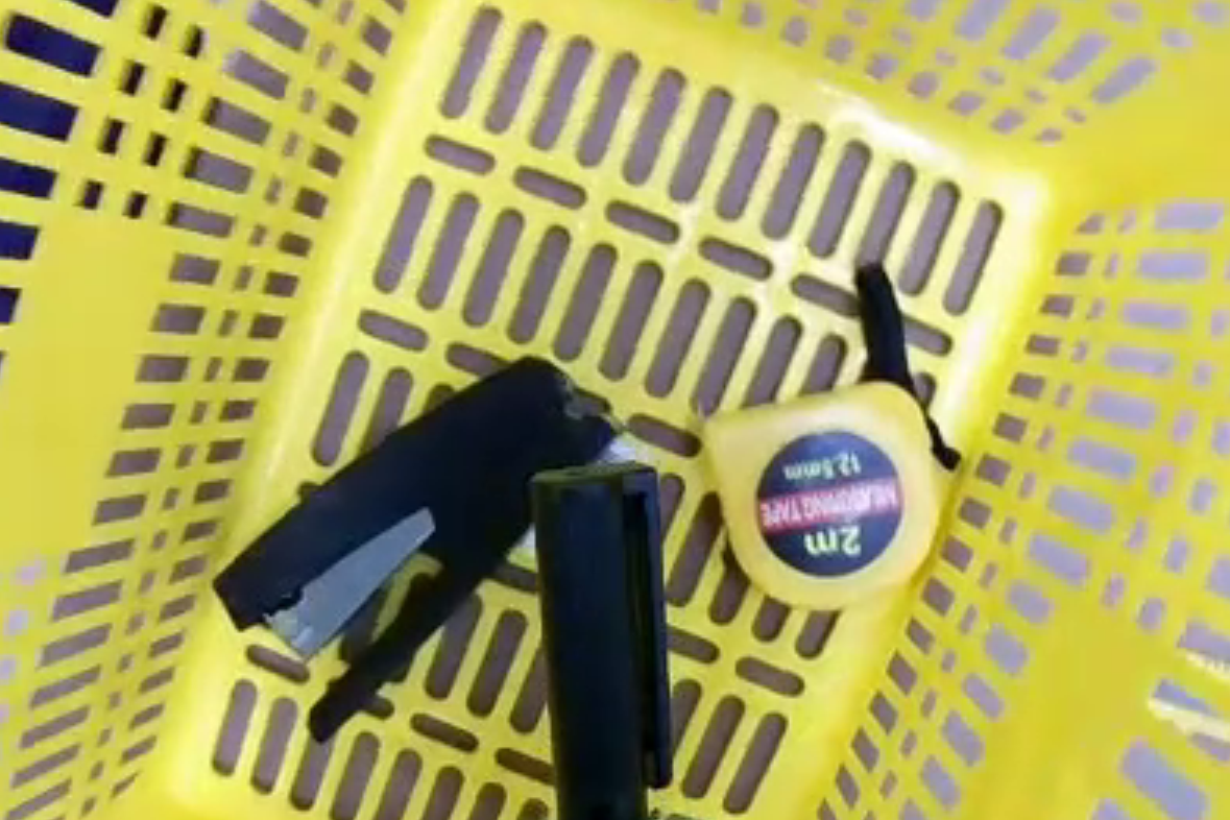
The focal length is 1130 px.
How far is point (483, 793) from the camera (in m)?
0.341
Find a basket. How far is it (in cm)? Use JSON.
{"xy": [205, 126], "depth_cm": 22.4}
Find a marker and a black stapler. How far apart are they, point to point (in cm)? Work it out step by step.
Marker: at (593, 514), depth ≈ 13.0 cm
Black stapler: at (442, 492), depth ≈ 29.3 cm
Offset across the image ≈ 3.2 cm
Depth offset = 29.3 - 13.0 = 16.3 cm
Total distance = sqrt(offset across the image^2 + depth offset^2) = sqrt(3.2^2 + 16.3^2) = 16.6 cm
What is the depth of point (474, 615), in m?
0.330
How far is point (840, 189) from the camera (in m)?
0.298
